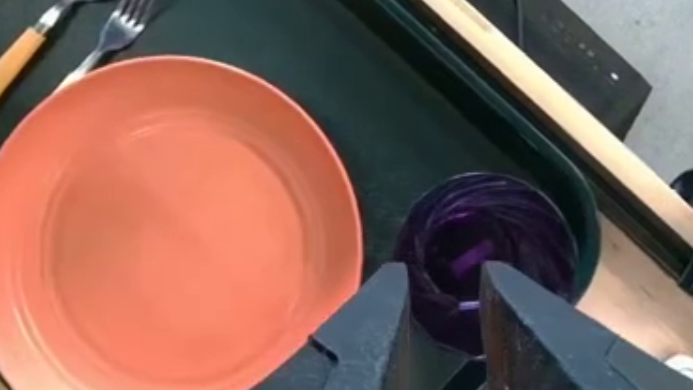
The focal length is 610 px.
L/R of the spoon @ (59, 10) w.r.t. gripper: left
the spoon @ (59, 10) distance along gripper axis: 13.4 in
